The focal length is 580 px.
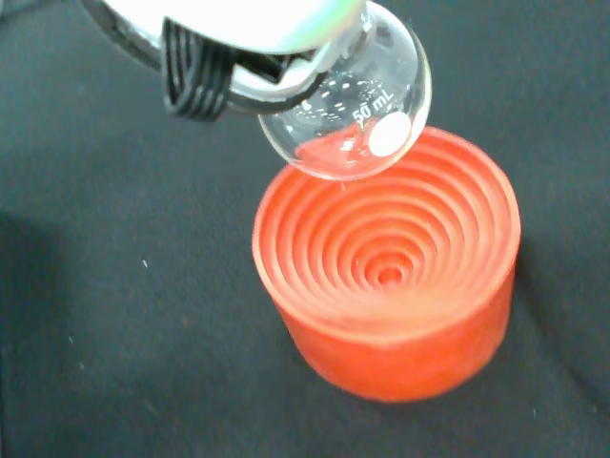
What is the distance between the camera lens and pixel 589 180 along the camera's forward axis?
259 millimetres

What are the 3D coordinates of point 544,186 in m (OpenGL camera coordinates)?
(0.106, 0.019, -0.262)

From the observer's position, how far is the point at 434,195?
22.6 centimetres

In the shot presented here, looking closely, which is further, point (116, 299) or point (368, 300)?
point (116, 299)

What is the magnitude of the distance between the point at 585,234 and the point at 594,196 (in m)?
0.021

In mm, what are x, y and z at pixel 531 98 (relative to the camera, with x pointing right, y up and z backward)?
(112, 66, -294)

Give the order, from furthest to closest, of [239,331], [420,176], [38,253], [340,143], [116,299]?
[38,253] → [116,299] → [239,331] → [420,176] → [340,143]

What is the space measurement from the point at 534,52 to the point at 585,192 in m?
0.097

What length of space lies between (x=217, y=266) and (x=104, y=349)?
62mm

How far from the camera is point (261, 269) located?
0.206m

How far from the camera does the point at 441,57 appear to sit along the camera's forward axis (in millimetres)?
326

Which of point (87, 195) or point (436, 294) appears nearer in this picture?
point (436, 294)

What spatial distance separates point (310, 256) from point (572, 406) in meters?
0.107

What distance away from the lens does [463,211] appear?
0.216 metres

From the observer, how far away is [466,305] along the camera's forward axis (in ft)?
0.609

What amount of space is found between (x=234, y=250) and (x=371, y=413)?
0.102 meters

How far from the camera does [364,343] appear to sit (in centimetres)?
18.4

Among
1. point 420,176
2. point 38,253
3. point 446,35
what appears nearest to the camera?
point 420,176

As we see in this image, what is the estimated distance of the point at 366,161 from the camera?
174 millimetres

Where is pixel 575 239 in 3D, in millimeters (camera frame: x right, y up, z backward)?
(111, -4, -244)

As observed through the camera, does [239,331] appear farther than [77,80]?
No

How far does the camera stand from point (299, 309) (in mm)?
199

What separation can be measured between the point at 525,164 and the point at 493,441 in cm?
12.8
